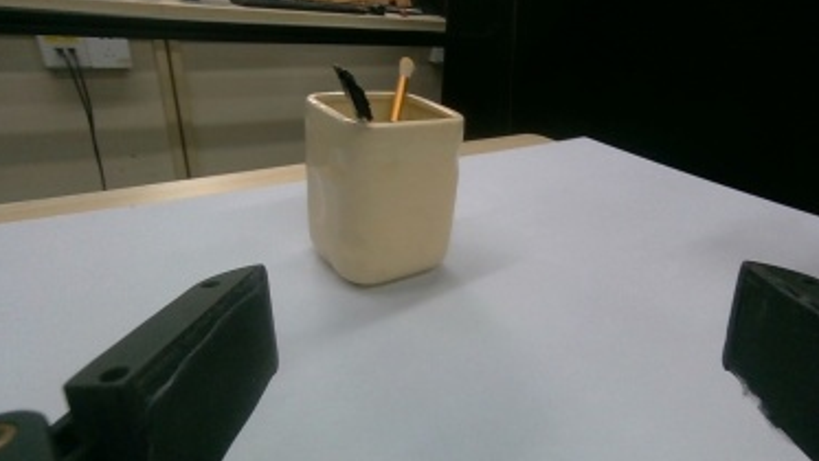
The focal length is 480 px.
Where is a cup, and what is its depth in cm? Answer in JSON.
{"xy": [383, 189], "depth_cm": 27.8}
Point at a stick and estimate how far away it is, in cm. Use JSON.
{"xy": [400, 88], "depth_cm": 33.6}
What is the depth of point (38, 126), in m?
1.119
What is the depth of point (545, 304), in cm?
32.4
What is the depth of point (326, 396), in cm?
23.2
